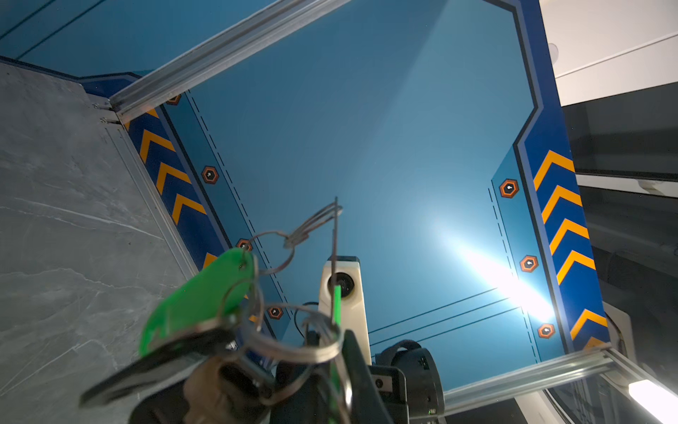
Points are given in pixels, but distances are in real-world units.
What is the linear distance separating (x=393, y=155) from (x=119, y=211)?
0.589m

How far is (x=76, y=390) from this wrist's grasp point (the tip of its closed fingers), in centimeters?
44.8

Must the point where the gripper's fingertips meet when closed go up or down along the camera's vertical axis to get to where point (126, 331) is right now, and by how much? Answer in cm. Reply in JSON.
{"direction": "down", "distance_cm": 14.5}

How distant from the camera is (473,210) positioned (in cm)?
59.7

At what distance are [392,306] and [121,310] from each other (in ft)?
1.944

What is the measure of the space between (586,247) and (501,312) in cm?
25.5

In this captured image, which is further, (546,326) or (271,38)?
(546,326)

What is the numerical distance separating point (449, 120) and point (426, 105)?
6.3cm

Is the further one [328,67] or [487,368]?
[487,368]

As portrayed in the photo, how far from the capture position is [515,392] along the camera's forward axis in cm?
66.0

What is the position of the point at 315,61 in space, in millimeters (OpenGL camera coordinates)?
(-34, 316, -548)

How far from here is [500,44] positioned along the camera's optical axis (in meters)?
0.523

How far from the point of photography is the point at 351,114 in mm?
566

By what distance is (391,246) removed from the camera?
62.5cm

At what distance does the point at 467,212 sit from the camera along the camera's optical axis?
599 mm

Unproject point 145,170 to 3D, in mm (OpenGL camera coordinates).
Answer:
(-453, 85, -583)

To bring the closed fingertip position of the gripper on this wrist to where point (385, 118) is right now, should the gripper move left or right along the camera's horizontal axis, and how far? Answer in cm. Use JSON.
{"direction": "right", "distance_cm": 13.0}

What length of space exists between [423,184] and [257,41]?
1.627 feet

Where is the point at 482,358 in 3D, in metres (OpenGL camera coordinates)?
(0.433, -0.400, -0.677)

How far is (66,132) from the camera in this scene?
423 mm

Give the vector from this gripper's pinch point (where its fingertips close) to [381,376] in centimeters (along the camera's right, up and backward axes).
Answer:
(4.1, -7.4, -9.5)

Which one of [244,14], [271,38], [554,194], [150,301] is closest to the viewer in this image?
[150,301]

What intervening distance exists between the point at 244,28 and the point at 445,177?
0.559 m

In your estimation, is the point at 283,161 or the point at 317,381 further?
the point at 283,161

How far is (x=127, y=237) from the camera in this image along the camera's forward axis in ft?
1.509

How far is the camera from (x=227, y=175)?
24.19 inches

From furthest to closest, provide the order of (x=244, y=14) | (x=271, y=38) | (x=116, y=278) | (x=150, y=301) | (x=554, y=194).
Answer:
(x=554, y=194) > (x=271, y=38) > (x=244, y=14) > (x=150, y=301) > (x=116, y=278)
